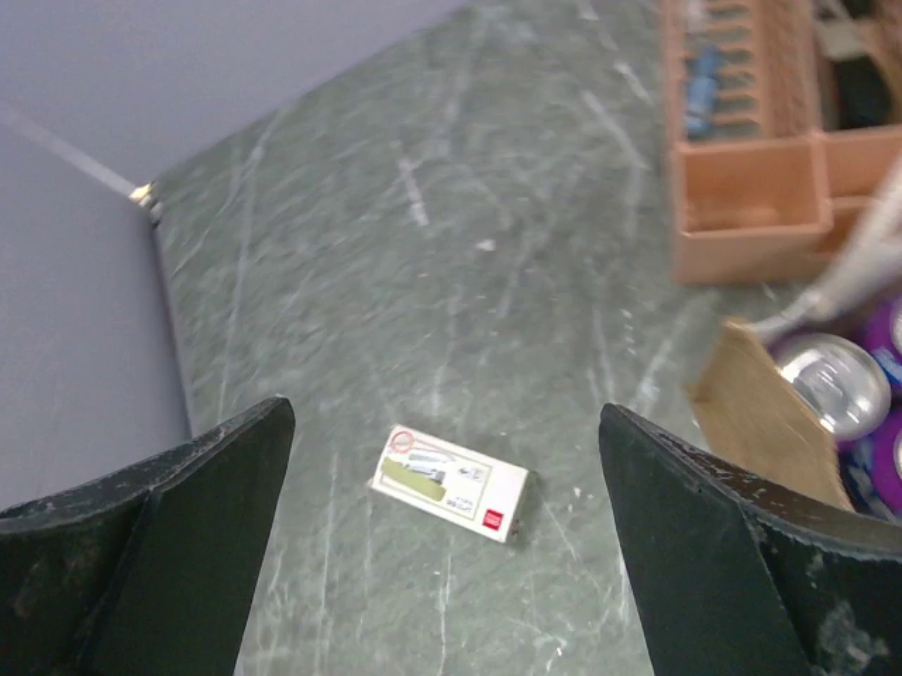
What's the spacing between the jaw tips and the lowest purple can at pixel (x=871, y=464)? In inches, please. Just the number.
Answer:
10.2
